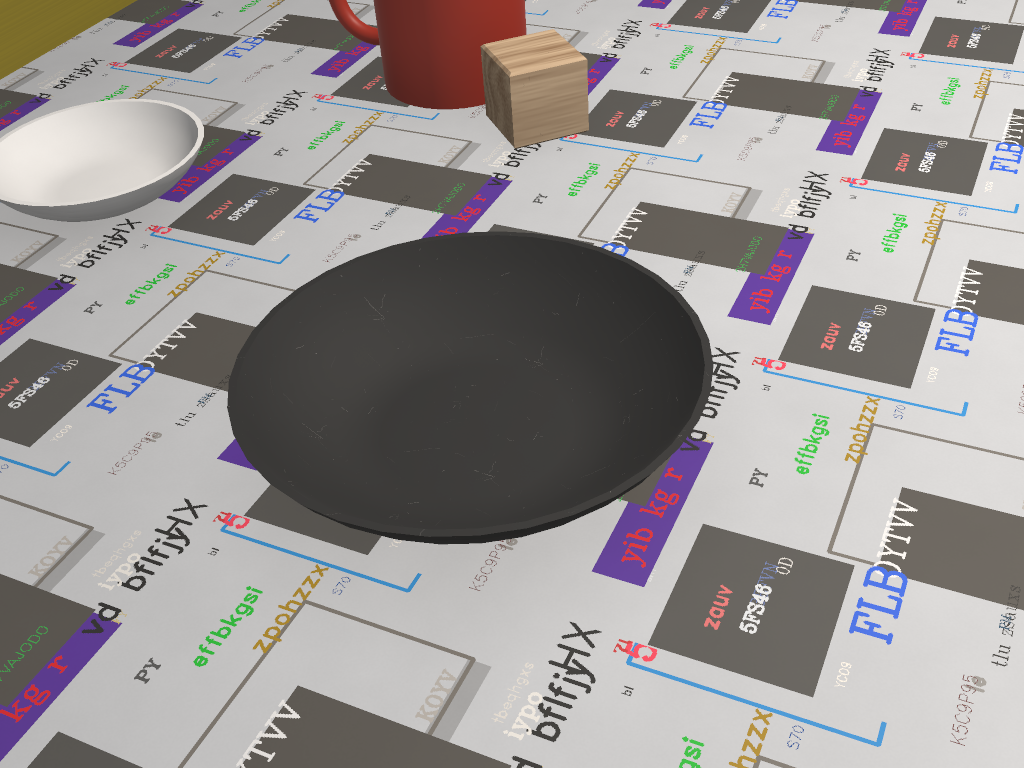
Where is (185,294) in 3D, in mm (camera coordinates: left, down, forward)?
(148, -41, 536)

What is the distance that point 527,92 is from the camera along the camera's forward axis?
23.82 inches

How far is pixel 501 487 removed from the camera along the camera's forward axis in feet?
1.379

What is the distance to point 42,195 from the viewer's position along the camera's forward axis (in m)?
0.607

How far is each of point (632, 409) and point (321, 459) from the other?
0.116 m

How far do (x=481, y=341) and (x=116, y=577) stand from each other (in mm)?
169

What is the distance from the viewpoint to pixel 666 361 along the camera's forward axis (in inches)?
17.35

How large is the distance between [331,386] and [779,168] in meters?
0.266

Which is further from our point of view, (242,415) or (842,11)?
(842,11)

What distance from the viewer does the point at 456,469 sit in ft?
1.408

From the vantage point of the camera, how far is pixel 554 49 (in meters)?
0.615

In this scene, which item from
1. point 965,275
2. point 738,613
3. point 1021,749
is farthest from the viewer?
point 965,275

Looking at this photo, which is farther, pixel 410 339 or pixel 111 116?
pixel 111 116

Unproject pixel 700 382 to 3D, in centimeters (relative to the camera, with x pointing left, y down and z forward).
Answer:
(-6.5, -0.1, 41.0)

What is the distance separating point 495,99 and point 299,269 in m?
0.157

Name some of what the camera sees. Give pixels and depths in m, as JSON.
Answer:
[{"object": "block", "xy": [535, 88], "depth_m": 0.605}]

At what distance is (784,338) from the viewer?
0.483 m

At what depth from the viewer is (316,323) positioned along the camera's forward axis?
46.8cm
